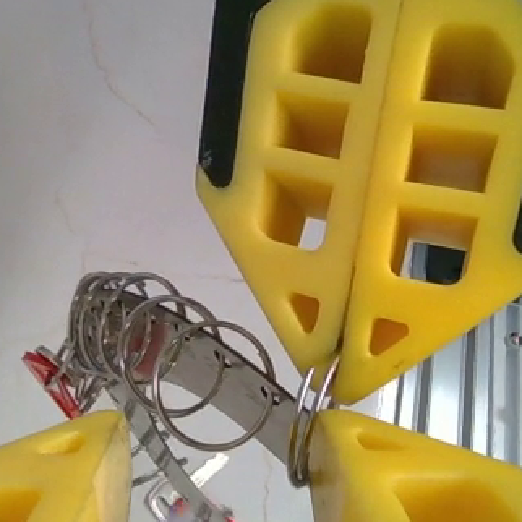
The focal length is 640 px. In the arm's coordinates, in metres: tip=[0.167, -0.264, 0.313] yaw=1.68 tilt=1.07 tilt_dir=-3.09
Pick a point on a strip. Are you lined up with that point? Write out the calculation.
Strip: pixel (218, 385)
Where the gripper would land if lowered vertically: below the picture
Error right in the picture ≈ 0.002 m
Error up in the picture ≈ 0.019 m
Picture right, in the arm's axes = (cos(yaw), sin(yaw)) = (cos(1.68), sin(1.68)) = (-0.109, 0.994)
Picture up, in the arm's axes = (-sin(yaw), cos(yaw)) = (-0.994, -0.109)
Move = error right × picture right + error up × picture up = 0.002 × (-0.109, 0.994) + 0.019 × (-0.994, -0.109) = (-0.019, 0.000) m
Goal = tip + move = (0.167, -0.264) + (-0.019, 0.000) = (0.148, -0.264) m
Distance to move = √((-0.019)² + 0.000²) = 0.019 m
Lined up (within 0.02 m)? 0.019 < 0.02, so yes
